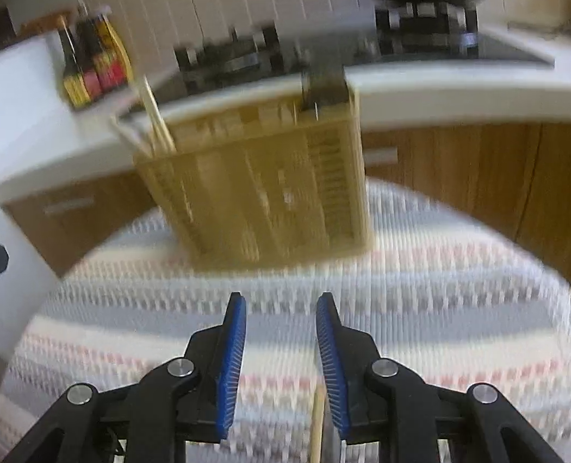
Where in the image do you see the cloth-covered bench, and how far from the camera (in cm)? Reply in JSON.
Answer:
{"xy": [447, 306], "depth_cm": 24.2}

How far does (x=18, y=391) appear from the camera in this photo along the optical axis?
0.857 ft

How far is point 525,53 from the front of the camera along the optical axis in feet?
1.31

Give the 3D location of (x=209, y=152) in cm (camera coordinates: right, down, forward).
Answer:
(-5.5, -5.7, 23.5)

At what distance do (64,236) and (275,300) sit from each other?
52.8cm

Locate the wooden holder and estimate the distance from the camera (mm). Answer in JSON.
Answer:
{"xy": [262, 192], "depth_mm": 259}

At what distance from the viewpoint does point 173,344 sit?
280mm

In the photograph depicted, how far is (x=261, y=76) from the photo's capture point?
46.3 centimetres

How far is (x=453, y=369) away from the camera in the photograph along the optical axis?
0.670 feet

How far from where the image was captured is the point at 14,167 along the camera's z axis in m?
0.51

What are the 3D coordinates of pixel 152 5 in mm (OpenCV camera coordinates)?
(-387, -658, 754)

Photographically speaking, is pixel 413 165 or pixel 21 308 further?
pixel 21 308

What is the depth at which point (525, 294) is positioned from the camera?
22.4 centimetres

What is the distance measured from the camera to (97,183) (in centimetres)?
47.9

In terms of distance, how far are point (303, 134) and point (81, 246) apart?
0.57 metres

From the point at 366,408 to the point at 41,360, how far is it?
15.41 inches

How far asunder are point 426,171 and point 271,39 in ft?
1.35

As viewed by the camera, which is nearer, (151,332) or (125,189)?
(151,332)

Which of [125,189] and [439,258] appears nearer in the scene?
[439,258]
